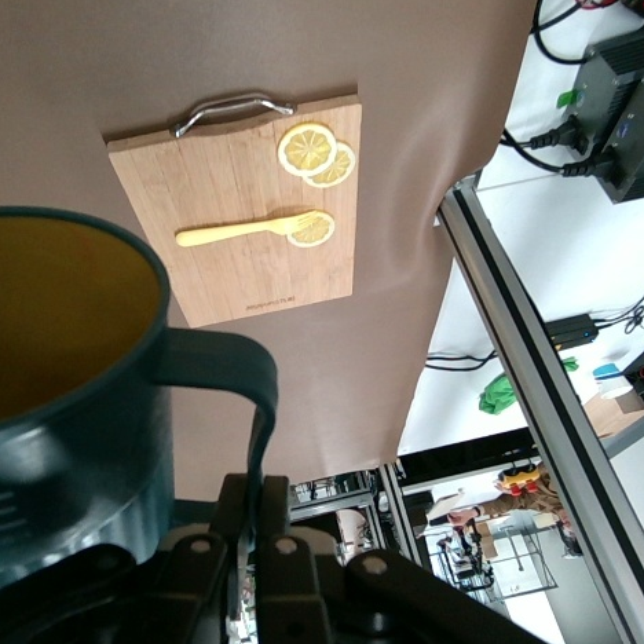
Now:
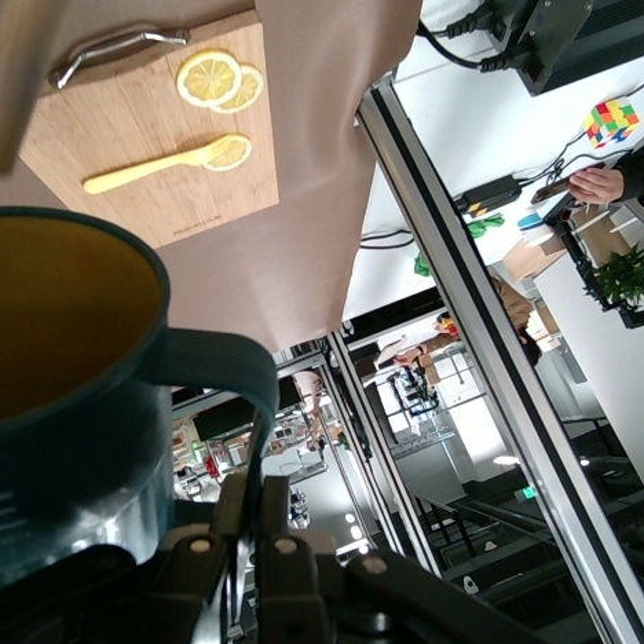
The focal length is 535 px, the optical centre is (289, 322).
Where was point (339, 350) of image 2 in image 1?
[391, 488]
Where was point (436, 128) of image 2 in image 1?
[514, 246]
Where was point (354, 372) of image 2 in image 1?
[406, 518]
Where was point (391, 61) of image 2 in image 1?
[475, 160]
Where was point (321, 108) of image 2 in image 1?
[404, 200]
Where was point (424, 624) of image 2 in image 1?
on the gripper
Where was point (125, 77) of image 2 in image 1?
[235, 136]
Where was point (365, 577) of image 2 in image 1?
on the gripper
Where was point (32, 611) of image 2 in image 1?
on the gripper
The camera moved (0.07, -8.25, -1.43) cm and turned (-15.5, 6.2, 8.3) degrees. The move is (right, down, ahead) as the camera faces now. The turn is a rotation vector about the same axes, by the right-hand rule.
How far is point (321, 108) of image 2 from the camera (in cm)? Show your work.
Match in image 1: (404, 200)
Lens distortion: small
Without the rotation = (404, 200) rotated by (15.5, -6.2, -8.3) degrees = (322, 24)
Shift in y = 24 - 108 = -84 px
Pixels from centre = 24 - 322 = -298 px
Depth = (focal length · move down - pixels from centre · move ahead) / shift = (535 · (-8.25) - (-298) · (-1.43)) / (-84) = (-4413.75 - 426.14) / (-84) = -4839.89 / (-84) = 57.6 cm
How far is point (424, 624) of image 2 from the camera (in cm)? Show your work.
Match in image 1: it moves with the camera, so can't triangulate
Estimated depth ≈ 9.4 cm
